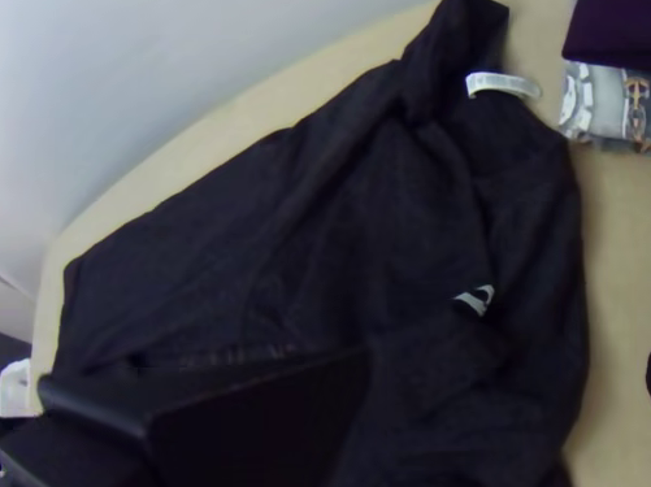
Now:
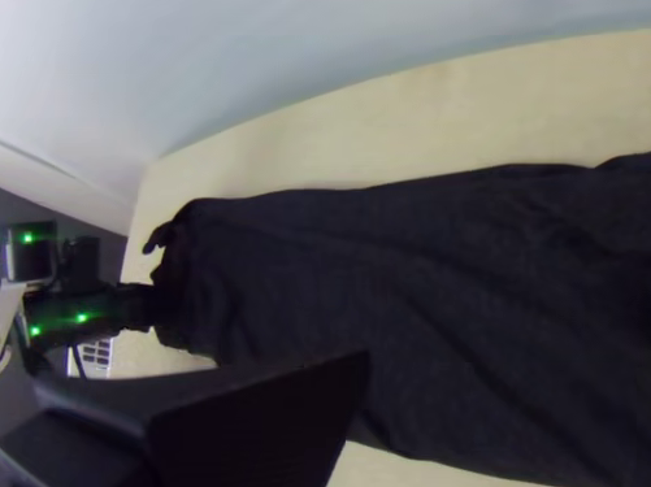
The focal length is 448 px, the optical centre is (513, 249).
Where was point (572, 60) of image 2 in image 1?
[303, 72]
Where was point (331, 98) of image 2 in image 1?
[170, 145]
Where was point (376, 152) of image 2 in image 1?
[193, 168]
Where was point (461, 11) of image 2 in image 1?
[244, 63]
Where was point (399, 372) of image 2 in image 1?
[193, 284]
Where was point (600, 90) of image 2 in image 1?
[317, 83]
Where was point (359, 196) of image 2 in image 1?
[180, 195]
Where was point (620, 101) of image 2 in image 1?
[327, 85]
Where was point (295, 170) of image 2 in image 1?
[147, 200]
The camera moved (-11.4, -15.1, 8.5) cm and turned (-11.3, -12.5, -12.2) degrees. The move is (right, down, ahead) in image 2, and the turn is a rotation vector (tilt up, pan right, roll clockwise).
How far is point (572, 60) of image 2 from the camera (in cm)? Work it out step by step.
Match in image 1: (303, 72)
Lens distortion: too large to triangulate
Depth by eye ≈ 27.9 cm
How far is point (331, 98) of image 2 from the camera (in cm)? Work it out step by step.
Match in image 1: (170, 145)
Lens distortion: too large to triangulate
Depth by eye ≈ 36.7 cm
